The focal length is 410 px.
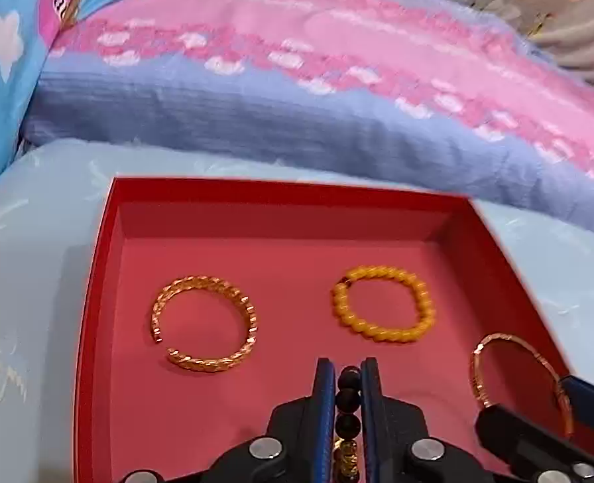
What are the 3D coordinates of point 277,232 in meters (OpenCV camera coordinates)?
(-0.013, -0.006, 0.267)

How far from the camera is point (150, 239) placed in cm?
24.9

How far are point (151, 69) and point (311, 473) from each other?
362 millimetres

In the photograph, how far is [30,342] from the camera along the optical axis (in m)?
0.18

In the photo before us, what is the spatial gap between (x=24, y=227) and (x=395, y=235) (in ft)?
0.87

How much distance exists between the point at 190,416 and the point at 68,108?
1.017ft

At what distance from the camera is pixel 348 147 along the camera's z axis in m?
0.37

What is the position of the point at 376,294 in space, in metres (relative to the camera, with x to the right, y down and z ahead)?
(0.051, 0.034, 0.257)

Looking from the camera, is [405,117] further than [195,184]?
Yes

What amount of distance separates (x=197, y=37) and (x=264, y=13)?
15.8 cm

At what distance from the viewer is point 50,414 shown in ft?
0.53

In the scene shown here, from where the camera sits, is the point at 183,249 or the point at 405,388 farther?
the point at 183,249

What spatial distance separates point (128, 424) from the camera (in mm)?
169

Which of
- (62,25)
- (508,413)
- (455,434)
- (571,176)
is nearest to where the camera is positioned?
(508,413)

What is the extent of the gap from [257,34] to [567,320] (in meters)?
0.45

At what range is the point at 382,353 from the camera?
22.7 cm

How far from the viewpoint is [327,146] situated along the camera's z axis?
37.2 centimetres

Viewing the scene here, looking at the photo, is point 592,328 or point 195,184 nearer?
point 195,184

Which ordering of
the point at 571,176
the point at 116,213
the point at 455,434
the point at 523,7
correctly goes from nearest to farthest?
the point at 455,434, the point at 116,213, the point at 571,176, the point at 523,7

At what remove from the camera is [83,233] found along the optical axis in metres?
0.24

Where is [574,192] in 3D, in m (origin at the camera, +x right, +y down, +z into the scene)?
(0.325, -0.063, 0.400)

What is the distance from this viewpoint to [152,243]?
0.812ft

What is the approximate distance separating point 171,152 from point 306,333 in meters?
0.19
